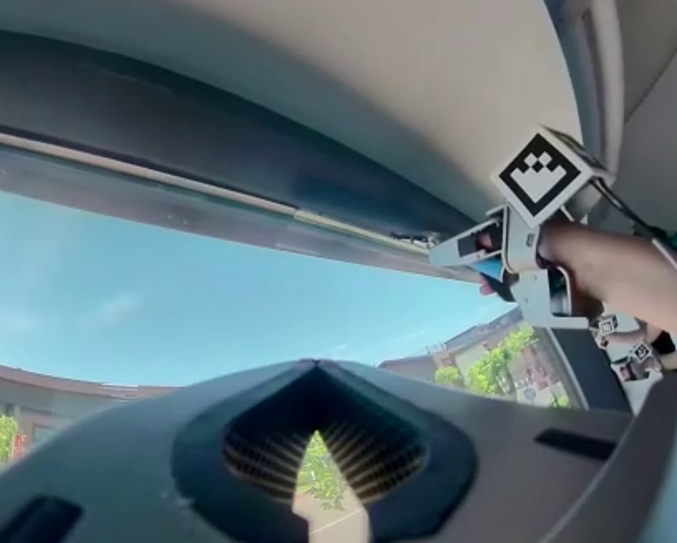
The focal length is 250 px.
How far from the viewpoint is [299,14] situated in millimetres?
141

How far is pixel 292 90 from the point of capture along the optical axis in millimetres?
203

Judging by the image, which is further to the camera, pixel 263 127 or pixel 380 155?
pixel 380 155

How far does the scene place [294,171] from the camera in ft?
0.82

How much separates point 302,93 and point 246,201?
125 mm

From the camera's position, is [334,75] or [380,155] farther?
[380,155]

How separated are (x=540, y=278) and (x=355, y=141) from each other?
242 millimetres

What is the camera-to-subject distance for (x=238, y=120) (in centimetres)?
20.0

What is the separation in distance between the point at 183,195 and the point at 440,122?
0.31 meters

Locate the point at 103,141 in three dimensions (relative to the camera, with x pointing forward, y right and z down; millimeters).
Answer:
(136, -193, -102)

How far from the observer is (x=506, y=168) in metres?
0.19

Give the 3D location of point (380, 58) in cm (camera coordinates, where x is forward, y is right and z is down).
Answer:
(19.3, 4.6, -20.7)

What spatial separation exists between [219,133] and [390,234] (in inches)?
10.42

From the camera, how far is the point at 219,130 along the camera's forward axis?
0.19m

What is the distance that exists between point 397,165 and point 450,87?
0.408 ft

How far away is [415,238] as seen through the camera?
32.4 cm

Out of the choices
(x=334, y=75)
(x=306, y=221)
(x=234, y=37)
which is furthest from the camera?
(x=306, y=221)

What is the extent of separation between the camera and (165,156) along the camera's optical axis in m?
0.17

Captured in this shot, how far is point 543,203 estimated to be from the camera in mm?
163

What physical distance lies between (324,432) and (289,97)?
0.27 meters

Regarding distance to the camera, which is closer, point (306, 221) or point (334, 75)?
point (334, 75)

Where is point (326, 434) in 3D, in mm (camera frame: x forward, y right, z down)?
(105, -4, 74)

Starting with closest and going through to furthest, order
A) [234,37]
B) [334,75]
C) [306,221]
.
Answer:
[234,37] < [334,75] < [306,221]
